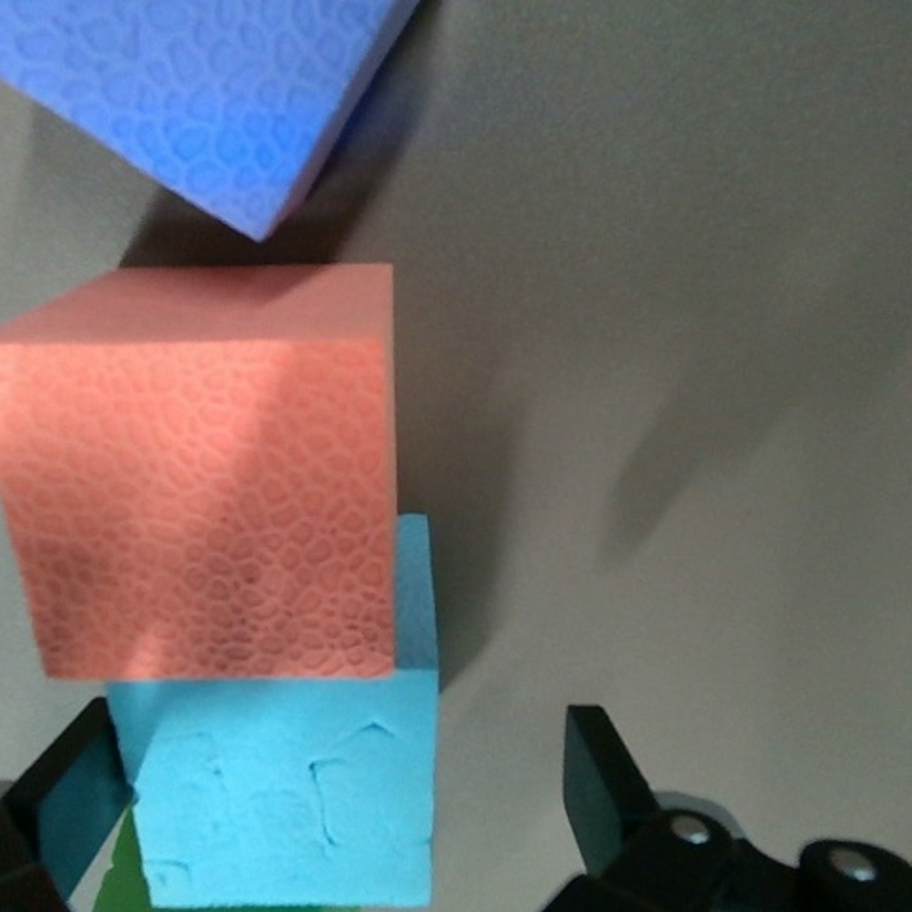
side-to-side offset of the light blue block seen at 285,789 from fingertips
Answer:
Left: 0.010 metres
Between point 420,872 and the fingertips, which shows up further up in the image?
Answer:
The fingertips
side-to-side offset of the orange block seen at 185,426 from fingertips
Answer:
Left: 0.019 metres
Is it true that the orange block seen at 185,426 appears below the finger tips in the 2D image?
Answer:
No
